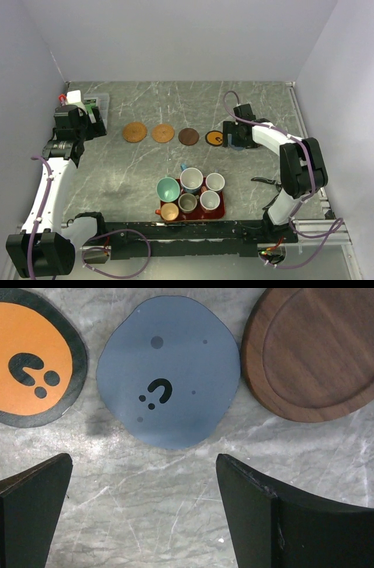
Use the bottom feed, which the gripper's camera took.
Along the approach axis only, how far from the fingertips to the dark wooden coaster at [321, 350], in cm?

4.0 centimeters or so.

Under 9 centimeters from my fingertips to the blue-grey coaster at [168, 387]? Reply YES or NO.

YES.

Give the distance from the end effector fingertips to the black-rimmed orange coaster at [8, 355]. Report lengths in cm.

Around 10.0 centimeters, I'd say.

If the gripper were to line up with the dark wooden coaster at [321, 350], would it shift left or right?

From what I can see, right.

